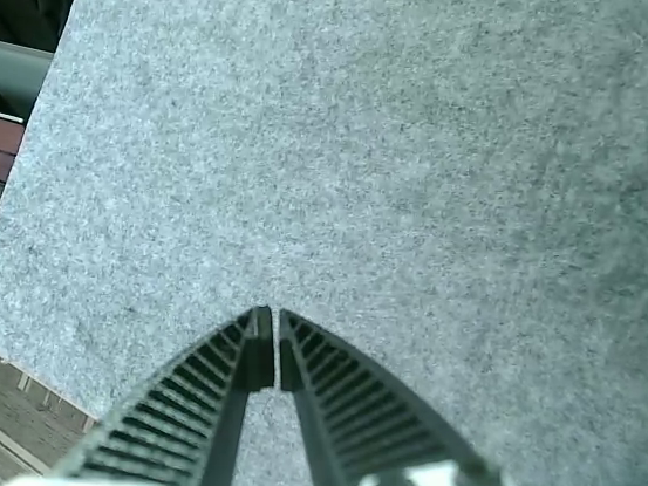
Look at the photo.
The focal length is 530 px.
Comparing how far the spot at (477, 182) and the spot at (301, 81) are from the camera, the farther is the spot at (301, 81).
Relative to the camera, the spot at (227, 88) sits at a depth of 353 mm.
Measured from the camera, the spot at (578, 469) is 255 mm away.
The spot at (307, 200) has a depth from the camera of 322 mm.
